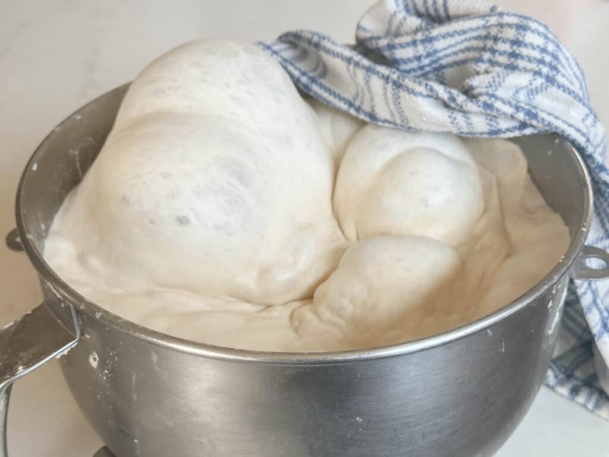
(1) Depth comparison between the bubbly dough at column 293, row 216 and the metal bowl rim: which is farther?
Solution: Given the bubbly dough at column 293, row 216 and the metal bowl rim, the farther one from the lens is the bubbly dough.
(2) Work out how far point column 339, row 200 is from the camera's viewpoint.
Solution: The distance between the camera and point column 339, row 200 comes out to 54.1 centimeters.
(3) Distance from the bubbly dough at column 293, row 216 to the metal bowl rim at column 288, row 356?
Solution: A string stretched from the metal bowl rim at column 288, row 356 to the bubbly dough at column 293, row 216 would measure 15.5 centimeters.
